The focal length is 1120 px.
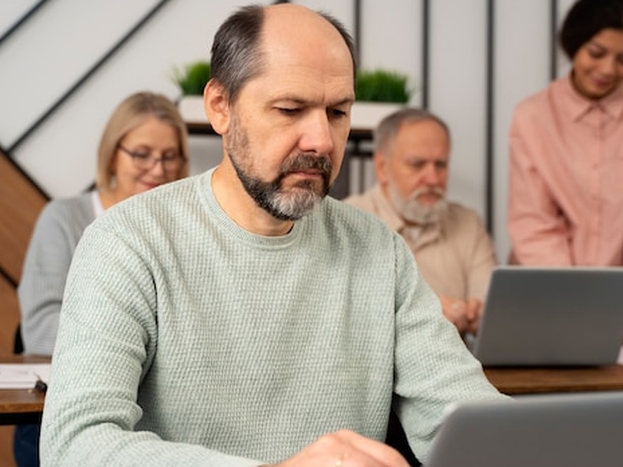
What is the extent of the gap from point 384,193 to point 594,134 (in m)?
0.68

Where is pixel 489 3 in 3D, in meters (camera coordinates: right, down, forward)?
(0.70, -0.90, 4.36)

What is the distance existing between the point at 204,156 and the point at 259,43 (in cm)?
271

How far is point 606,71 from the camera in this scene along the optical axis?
3.31m

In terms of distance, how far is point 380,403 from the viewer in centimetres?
159

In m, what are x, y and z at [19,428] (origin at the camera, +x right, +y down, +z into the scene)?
(-0.70, 0.47, 2.68)

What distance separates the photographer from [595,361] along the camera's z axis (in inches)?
97.8

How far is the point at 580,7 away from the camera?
334cm

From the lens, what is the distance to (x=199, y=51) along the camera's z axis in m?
4.13

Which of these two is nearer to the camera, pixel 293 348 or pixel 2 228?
pixel 293 348

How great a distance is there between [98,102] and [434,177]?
1.34 m

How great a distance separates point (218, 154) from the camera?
4213 millimetres

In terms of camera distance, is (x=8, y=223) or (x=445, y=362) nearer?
(x=445, y=362)

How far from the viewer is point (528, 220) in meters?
3.39

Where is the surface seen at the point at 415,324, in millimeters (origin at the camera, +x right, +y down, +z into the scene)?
(151, 131, 1615)

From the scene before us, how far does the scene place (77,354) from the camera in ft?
4.25

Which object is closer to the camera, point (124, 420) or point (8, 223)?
point (124, 420)

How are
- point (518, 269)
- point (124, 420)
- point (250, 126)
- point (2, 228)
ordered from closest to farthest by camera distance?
1. point (124, 420)
2. point (250, 126)
3. point (518, 269)
4. point (2, 228)

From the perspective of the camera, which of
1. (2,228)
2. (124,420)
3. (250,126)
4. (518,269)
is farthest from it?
(2,228)

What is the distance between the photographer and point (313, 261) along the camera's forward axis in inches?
62.6

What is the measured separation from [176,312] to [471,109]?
312 cm

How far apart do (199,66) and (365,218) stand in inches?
87.7

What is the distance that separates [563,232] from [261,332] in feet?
6.89
